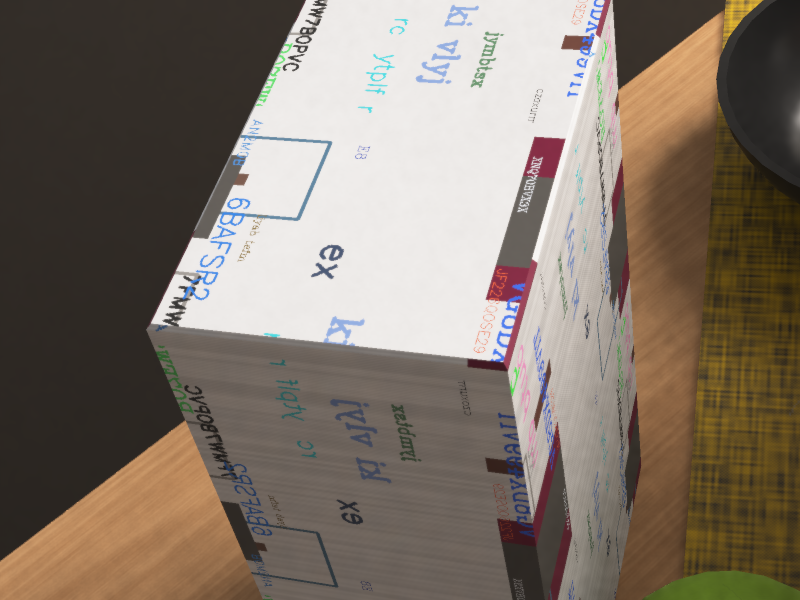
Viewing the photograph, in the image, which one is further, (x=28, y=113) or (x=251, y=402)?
(x=28, y=113)

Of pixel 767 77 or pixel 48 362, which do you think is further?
pixel 48 362

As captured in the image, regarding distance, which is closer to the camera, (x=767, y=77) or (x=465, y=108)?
(x=465, y=108)

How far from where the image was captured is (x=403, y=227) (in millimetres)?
256

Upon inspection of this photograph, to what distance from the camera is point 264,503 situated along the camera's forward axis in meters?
0.284

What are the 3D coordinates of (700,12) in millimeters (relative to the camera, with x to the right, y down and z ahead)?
(192, -184, 953)

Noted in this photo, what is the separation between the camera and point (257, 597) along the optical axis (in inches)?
15.76

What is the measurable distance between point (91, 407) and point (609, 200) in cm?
49.2

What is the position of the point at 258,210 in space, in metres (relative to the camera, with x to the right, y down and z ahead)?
(-0.025, -0.016, 0.264)

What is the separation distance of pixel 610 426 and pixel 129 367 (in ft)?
1.491

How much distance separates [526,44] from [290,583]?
0.390 ft

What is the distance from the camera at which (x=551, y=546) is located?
285 mm

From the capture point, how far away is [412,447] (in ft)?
0.840

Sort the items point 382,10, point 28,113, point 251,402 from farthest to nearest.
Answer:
point 28,113
point 382,10
point 251,402

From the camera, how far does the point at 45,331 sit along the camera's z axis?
70.8 centimetres

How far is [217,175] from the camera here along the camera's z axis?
73.4 centimetres

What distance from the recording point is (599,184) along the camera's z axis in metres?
0.298

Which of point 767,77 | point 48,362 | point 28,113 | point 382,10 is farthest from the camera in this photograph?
point 48,362

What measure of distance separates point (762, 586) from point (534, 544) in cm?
7.7

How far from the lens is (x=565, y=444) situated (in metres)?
0.289

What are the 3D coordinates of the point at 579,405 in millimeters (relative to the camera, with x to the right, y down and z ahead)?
(36, 21, 301)

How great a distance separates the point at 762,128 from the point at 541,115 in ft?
0.715

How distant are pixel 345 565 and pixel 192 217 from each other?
46.1 centimetres
